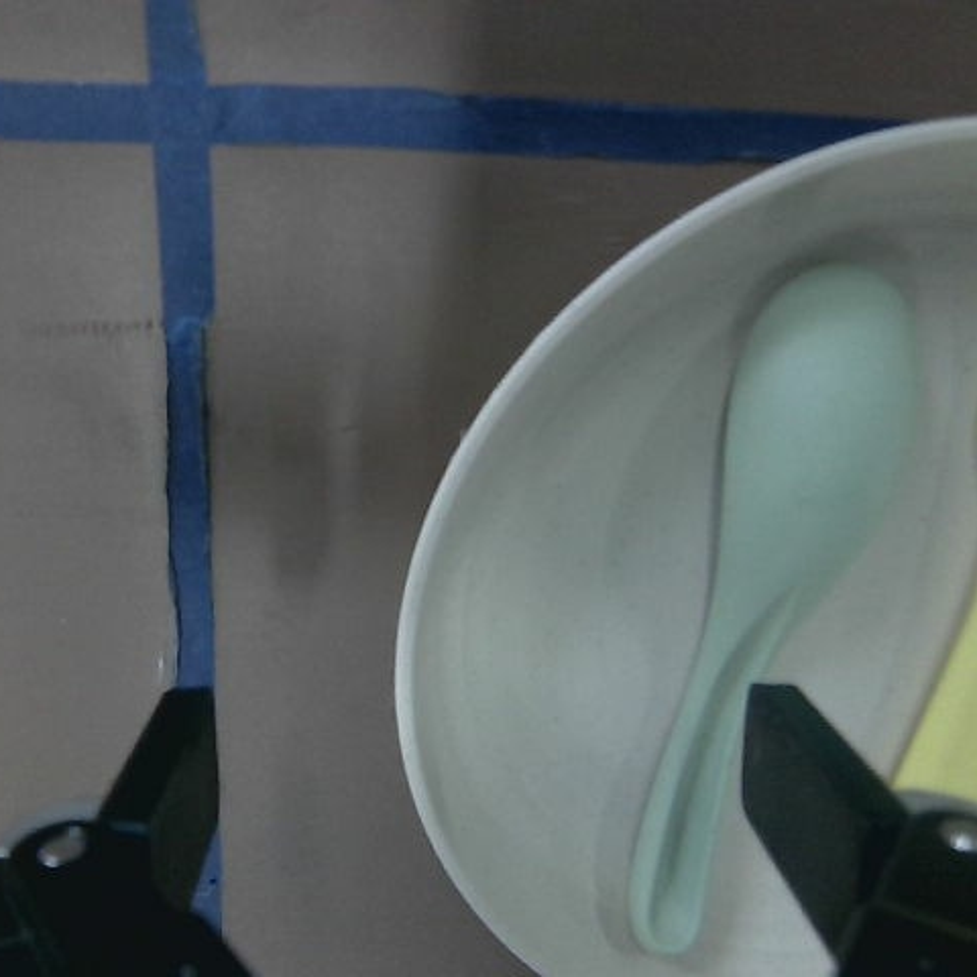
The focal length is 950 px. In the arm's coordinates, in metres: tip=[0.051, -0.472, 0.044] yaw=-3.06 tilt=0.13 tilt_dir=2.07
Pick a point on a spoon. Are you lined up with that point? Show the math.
Spoon: at (823, 395)
Going straight down, the gripper lands at: (458, 597)
Error right in the image ~ 0.067 m
Error up in the image ~ 0.046 m
Image right, in the arm's axes = (cos(yaw), sin(yaw)) = (cos(-3.06), sin(-3.06)) = (-0.997, -0.082)
Image up, in the arm's axes = (-sin(yaw), cos(yaw)) = (0.082, -0.997)
Move = error right * image right + error up * image up = 0.067 * (-0.997, -0.082) + 0.046 * (0.082, -0.997) = (-0.063, -0.051) m
Target = tip + move = (0.051, -0.472) + (-0.063, -0.051) = (-0.012, -0.523) m
Distance to move = sqrt((-0.063)**2 + (-0.051)**2) = 0.081 m
Lined up (within 0.02 m)? 0.081 >= 0.02, so no
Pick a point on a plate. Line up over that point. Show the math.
Plate: at (554, 591)
Going straight down, the gripper lands at: (458, 597)
Error right in the image ~ 0.021 m
Error up in the image ~ 0.000 m
Image right, in the arm's axes = (cos(yaw), sin(yaw)) = (cos(-3.06), sin(-3.06)) = (-0.997, -0.082)
Image up, in the arm's axes = (-sin(yaw), cos(yaw)) = (0.082, -0.997)
Move = error right * image right + error up * image up = 0.021 * (-0.997, -0.082) + 0.000 * (0.082, -0.997) = (-0.021, -0.002) m
Target = tip + move = (0.051, -0.472) + (-0.021, -0.002) = (0.030, -0.474) m
Distance to move = sqrt((-0.021)**2 + (-0.002)**2) = 0.021 m
Lined up before moving (within 0.02 m)? 0.021 >= 0.02, so no
